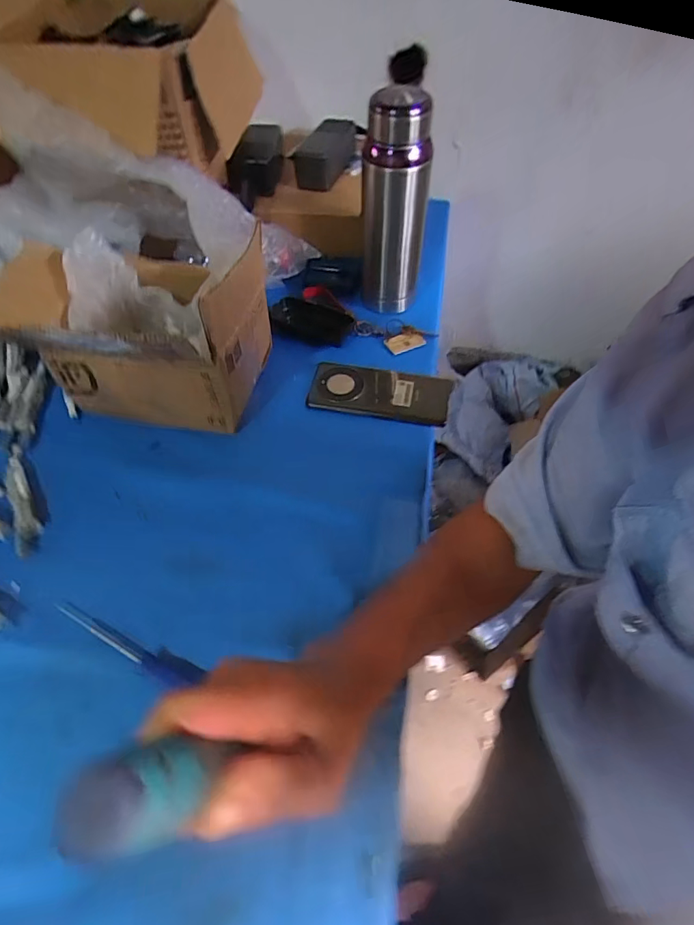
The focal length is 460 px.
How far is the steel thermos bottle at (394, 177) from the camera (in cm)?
55.4
